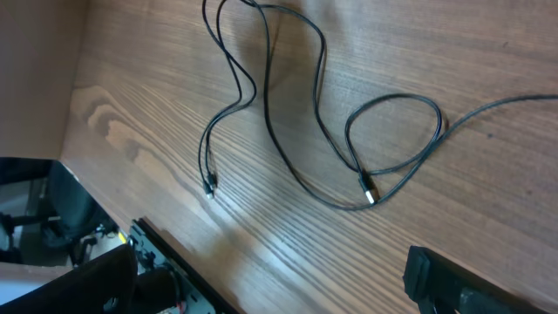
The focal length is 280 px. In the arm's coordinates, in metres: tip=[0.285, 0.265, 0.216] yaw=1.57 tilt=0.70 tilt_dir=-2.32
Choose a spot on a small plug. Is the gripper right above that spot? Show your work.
Small plug: at (364, 180)
Spot straight below the gripper: (394, 196)
Offset right in the picture ≈ -0.028 m
Offset up in the picture ≈ 0.016 m
Picture right, in the arm's axes = (cos(yaw), sin(yaw)) = (cos(1.57), sin(1.57)) = (0.001, 1.000)
Picture up, in the arm's axes = (-sin(yaw), cos(yaw)) = (-1.000, 0.001)
Move = offset right × picture right + offset up × picture up = -0.028 × (0.001, 1.000) + 0.016 × (-1.000, 0.001) = (-0.016, -0.028) m
Target = tip + move = (0.285, 0.265) + (-0.016, -0.028) = (0.269, 0.237) m
Length of the move = √((-0.016)² + (-0.028)²) = 0.032 m
Lined up (within 0.02 m)? 0.032 ≥ 0.02, so no
